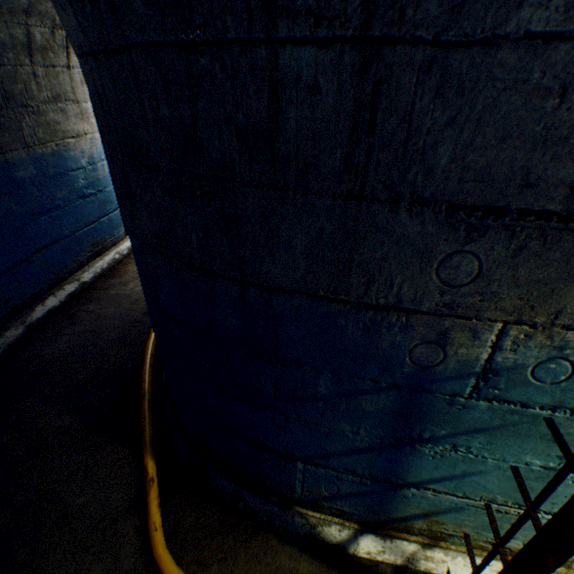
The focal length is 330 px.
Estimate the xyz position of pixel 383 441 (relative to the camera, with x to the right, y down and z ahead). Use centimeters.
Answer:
(40, 64, 137)

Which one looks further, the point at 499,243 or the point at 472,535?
the point at 472,535

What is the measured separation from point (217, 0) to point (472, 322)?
1062 millimetres

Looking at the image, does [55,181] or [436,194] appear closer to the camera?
[436,194]

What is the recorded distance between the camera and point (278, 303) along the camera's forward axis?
1.14 metres

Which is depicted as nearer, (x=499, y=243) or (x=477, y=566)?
(x=499, y=243)

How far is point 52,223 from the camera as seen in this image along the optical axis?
3540 millimetres

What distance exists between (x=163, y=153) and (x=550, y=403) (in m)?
1.52

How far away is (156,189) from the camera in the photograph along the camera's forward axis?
115 centimetres

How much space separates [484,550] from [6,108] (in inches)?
189

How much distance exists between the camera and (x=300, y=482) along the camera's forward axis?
5.57 feet

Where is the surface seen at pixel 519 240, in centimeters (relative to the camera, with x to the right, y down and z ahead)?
(59, -12, 85)

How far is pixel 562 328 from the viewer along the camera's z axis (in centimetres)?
96

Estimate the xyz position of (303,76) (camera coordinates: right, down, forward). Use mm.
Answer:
(38, -484, 755)

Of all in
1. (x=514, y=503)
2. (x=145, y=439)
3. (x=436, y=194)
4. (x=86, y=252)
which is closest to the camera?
(x=436, y=194)

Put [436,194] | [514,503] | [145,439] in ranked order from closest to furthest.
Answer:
[436,194] → [514,503] → [145,439]

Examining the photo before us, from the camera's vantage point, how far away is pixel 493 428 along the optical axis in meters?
1.23

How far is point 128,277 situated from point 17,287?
3.91ft

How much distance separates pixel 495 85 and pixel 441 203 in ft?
0.84

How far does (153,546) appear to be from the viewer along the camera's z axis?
69.0 inches

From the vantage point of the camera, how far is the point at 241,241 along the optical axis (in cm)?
106

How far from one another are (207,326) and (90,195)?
365 cm

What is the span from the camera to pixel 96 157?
4.08 metres
